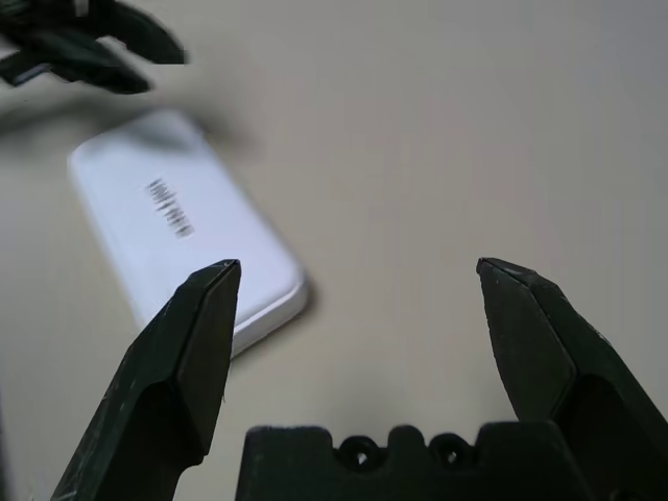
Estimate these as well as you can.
please estimate depth for the spot at pixel (644, 323)
Measure in millimetres.
Answer:
228 mm.
I need the actual distance from the spot at pixel (643, 243) to the spot at pixel (618, 313), not the on-screen one. Measure in millimetres.
Answer:
58 mm.
What is the distance between the camera and the spot at pixel (183, 96)? Measure in millimetres.
Answer:
356 mm.
what depth is the spot at pixel (339, 412) at
Measure in millimetres.
Answer:
211 mm.
Could you estimate how far the spot at pixel (618, 313) is from the camera? Measure in millimetres.
Answer:
232 mm.
